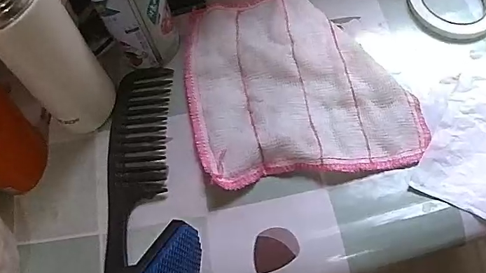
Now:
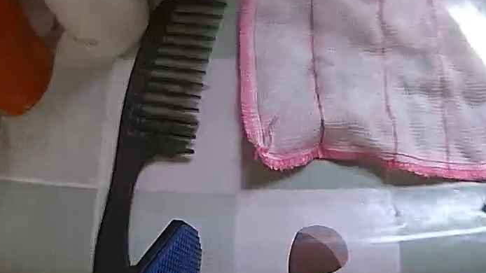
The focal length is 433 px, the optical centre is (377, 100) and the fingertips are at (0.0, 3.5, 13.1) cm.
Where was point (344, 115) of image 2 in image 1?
[274, 137]
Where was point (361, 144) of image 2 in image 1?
[294, 157]
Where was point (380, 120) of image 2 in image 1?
[306, 135]
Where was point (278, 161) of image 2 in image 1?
[231, 183]
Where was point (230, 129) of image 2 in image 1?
[192, 166]
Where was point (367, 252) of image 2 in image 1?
[314, 241]
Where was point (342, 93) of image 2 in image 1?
[272, 120]
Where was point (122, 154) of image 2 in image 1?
[113, 203]
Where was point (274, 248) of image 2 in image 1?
[240, 252]
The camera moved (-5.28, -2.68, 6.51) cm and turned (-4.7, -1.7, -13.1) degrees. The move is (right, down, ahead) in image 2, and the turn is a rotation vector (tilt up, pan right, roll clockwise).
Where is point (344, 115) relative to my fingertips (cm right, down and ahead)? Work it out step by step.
Same point in image 1: (274, 137)
Lens distortion: small
Corrected for the turn = (274, 137) rotated by (4.7, 1.7, 13.1) degrees = (286, 79)
Disparity in x = 286 − 344 = -58 px
Pixels from centre = 286 − 377 = -91 px
Depth = (focal length × move right − pixels from centre × move ahead) / disparity = (433 × (-5.28) − (-91) × 6.51) / (-58) = (-2286.24 − (-592.41)) / (-58) = -1693.83 / (-58) = 29.2 cm
Right of the camera = (x − centre x) × depth / focal length = (344 − 377) × 29.2 / 433 = -2.2 cm
Down from the camera = (y − centre y) × depth / focal length = (115 − 100) × 29.2 / 433 = 1.0 cm
Offset = (right, down, depth) − fingertips = (-2.2, 1.0, 29.2) − (0.0, 3.5, 13.1) = (-2.2, -2.5, 16.1) cm
Between the fingers? no
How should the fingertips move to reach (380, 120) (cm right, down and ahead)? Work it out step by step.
Same point in image 1: (306, 135)
Lens distortion: small
Corrected for the turn = (306, 135) rotated by (4.7, 1.7, 13.1) degrees = (317, 84)
Disparity in x = 317 − 380 = -63 px
Pixels from centre = 317 − 377 = -60 px
Depth = (focal length × move right − pixels from centre × move ahead) / disparity = (433 × (-5.28) − (-60) × 6.51) / (-63) = (-2286.24 − (-390.6)) / (-63) = -1895.64 / (-63) = 30.1 cm
Right of the camera = (x − centre x) × depth / focal length = (380 − 377) × 30.1 / 433 = 0.2 cm
Down from the camera = (y − centre y) × depth / focal length = (120 − 100) × 30.1 / 433 = 1.4 cm
Offset = (right, down, depth) − fingertips = (0.2, 1.4, 30.1) − (0.0, 3.5, 13.1) = (0.2, -2.1, 17.0) cm
Between the fingers? no
